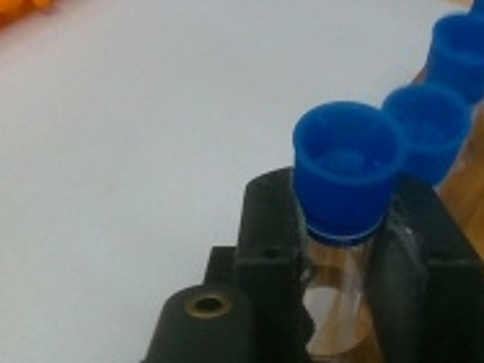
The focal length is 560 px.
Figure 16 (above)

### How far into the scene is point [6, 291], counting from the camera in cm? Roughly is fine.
I'd estimate 23 cm.

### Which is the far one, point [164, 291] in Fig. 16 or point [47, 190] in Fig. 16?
My answer is point [47, 190] in Fig. 16.

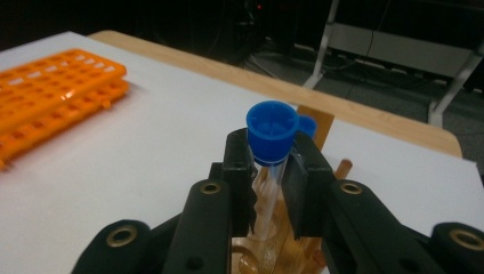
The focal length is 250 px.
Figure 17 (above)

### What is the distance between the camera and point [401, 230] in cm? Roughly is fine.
I'd estimate 5 cm.

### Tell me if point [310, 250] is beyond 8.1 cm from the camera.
Yep.

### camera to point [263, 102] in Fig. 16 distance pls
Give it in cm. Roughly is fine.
Somewhere near 30 cm.

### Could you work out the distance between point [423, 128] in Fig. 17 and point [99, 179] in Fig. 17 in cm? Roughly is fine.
Estimated: 47 cm.

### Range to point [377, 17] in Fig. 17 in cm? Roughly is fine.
Approximately 162 cm.

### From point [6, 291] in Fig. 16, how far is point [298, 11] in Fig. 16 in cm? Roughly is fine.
Around 24 cm.

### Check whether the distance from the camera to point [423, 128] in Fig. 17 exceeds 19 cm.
Yep.

